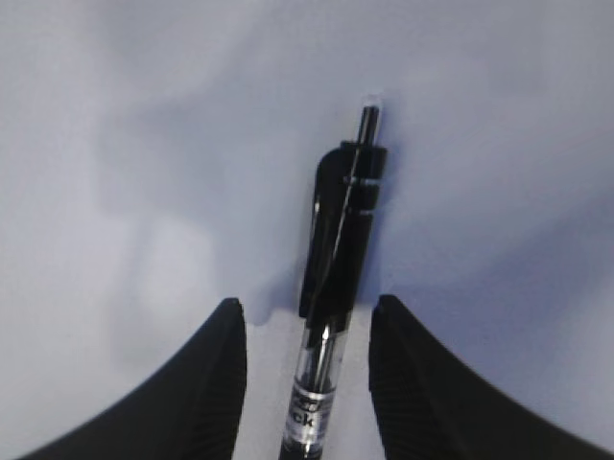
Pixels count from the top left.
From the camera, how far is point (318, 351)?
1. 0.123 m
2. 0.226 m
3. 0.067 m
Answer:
1. 0.123 m
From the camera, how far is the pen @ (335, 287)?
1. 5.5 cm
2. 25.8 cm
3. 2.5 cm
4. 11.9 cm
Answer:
4. 11.9 cm
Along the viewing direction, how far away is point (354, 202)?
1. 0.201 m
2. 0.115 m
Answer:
2. 0.115 m
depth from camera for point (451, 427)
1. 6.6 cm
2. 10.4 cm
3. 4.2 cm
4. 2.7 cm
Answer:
1. 6.6 cm
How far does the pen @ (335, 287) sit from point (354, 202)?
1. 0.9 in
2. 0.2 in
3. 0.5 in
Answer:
1. 0.9 in
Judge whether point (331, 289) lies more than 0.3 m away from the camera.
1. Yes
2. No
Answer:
2. No
